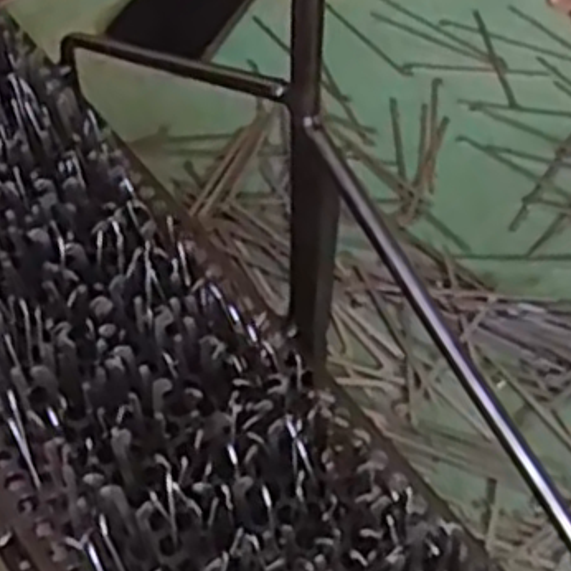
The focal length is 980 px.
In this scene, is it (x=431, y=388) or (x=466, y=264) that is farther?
(x=466, y=264)

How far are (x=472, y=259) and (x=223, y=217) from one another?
0.156 m

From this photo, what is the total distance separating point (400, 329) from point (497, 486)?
0.105 metres

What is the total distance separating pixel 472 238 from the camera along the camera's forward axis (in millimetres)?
613

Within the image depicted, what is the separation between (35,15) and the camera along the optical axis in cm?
72.7

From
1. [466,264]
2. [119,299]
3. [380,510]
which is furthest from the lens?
[466,264]

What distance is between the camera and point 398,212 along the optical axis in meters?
0.617

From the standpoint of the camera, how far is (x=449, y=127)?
0.668 m

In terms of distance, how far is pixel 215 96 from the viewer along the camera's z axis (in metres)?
0.649

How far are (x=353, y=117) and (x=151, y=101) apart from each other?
13.9 centimetres

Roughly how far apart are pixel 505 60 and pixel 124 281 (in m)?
0.418

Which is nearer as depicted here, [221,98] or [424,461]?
[424,461]

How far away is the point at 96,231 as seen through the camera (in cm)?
42.4

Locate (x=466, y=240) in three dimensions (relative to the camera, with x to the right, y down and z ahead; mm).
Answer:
(114, -29, 611)

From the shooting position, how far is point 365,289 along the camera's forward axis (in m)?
0.579

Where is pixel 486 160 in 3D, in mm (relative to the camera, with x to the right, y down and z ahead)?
(136, -85, 658)

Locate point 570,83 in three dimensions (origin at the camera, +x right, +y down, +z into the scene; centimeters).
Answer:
(21.0, -14.9, 70.7)

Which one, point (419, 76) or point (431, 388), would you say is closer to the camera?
point (431, 388)

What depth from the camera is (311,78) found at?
0.303 m

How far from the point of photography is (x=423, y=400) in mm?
538

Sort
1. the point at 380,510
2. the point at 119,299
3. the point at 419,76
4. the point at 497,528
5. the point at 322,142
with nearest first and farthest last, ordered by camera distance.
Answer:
the point at 322,142
the point at 380,510
the point at 119,299
the point at 497,528
the point at 419,76

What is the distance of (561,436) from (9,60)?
1.142 feet

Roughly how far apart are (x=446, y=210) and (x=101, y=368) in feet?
1.008
